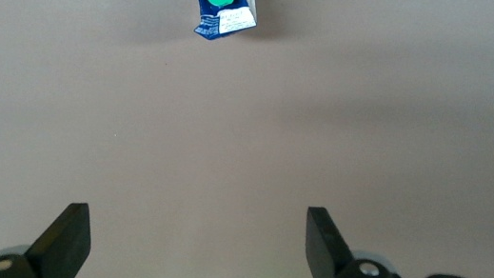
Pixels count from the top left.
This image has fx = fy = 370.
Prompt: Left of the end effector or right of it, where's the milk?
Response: right

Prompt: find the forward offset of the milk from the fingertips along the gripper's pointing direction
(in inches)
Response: about 9.0 inches

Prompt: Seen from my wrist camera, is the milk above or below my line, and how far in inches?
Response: 5.1 inches up

